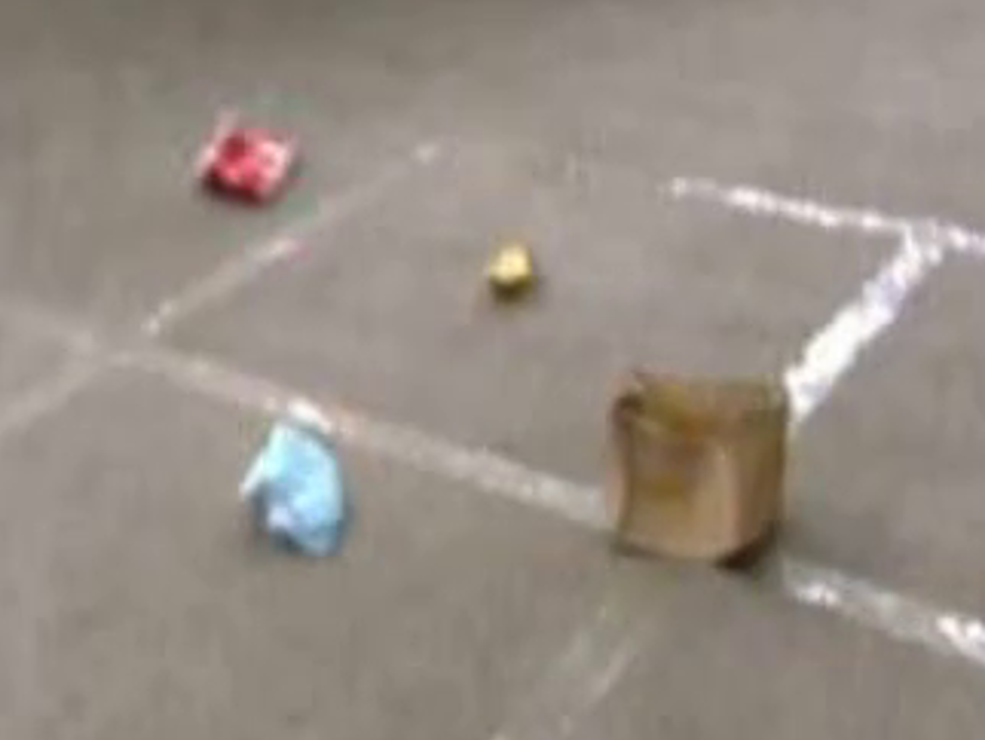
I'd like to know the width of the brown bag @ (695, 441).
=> 12.8 cm
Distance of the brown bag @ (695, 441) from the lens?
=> 112.7 cm
